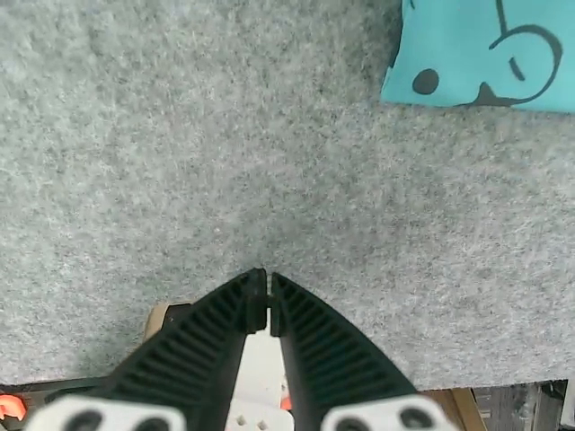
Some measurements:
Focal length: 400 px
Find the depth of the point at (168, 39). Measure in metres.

Roughly 0.170 metres.

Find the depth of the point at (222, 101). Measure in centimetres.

About 18.1 centimetres from the camera.

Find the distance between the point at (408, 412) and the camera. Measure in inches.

The camera is 3.0 inches from the point at (408, 412).

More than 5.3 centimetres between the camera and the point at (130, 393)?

yes

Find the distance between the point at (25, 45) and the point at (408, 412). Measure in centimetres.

It comes to 20.0 centimetres.

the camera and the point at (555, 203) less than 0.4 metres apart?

yes

